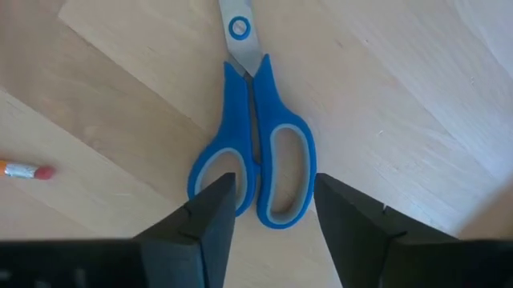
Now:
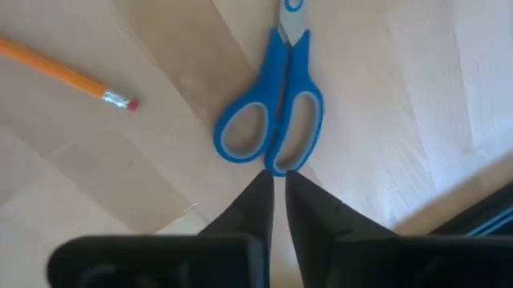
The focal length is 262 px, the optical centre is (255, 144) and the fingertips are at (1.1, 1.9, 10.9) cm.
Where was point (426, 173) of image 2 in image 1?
[462, 157]
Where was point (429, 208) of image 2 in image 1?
[492, 205]
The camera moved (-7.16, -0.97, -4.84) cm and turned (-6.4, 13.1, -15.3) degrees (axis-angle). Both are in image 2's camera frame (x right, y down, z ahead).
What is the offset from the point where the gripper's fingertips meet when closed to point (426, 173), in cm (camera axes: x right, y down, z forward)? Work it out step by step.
Same point in image 1: (462, 157)
Lens distortion: small
With the camera's turn undone = (462, 157) rotated by (6.4, -13.1, 15.3) degrees = (372, 168)
Shift in x = 372 - 426 = -54 px
Pixels from centre = 372 - 255 = 117 px
Depth = (focal length * move right - pixels from centre * move ahead) / shift = (262 * (-7.16) - 117 * (-4.84)) / (-54) = (-1875.92 - (-566.28)) / (-54) = -1309.64 / (-54) = 24.3 cm
Right of the camera = (x - centre x) * depth / focal length = (426 - 255) * 24.3 / 262 = 15.9 cm
Down from the camera = (y - centre y) * depth / focal length = (173 - 144) * 24.3 / 262 = 2.7 cm
From the fingertips = (right, down, depth) - fingertips = (15.9, 2.7, 24.3) - (1.1, 1.9, 10.9) = (14.8, 0.8, 13.4) cm
Would closing now pinch that exact spot? no
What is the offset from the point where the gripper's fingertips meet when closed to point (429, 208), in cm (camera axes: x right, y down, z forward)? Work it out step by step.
Same point in image 1: (492, 205)
Lens distortion: small
With the camera's turn undone = (492, 205) rotated by (6.4, -13.1, 15.3) degrees = (381, 211)
Shift in x = 381 - 429 = -48 px
Pixels from centre = 381 - 255 = 126 px
Depth = (focal length * move right - pixels from centre * move ahead) / shift = (262 * (-7.16) - 126 * (-4.84)) / (-48) = (-1875.92 - (-609.84)) / (-48) = -1266.08 / (-48) = 26.4 cm
Right of the camera: about 17.7 cm
Down from the camera: about 6.6 cm
From the fingertips = (right, down, depth) - fingertips = (17.7, 6.6, 26.4) - (1.1, 1.9, 10.9) = (16.6, 4.7, 15.5) cm
Would closing now pinch that exact spot? no
